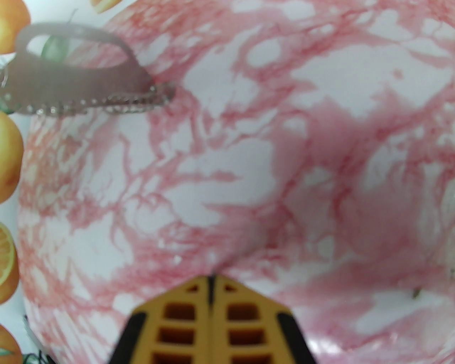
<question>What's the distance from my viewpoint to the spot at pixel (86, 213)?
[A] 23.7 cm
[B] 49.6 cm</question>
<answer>A</answer>
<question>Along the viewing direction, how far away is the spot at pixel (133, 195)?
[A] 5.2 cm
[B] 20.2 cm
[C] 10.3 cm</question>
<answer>B</answer>
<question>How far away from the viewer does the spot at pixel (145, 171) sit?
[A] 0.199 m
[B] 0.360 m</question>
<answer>A</answer>
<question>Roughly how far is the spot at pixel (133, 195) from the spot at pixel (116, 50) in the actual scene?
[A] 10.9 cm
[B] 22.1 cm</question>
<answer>B</answer>
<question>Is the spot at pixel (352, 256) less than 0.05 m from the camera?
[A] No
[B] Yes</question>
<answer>A</answer>
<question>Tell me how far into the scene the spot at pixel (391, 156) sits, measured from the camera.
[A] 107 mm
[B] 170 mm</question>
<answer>A</answer>
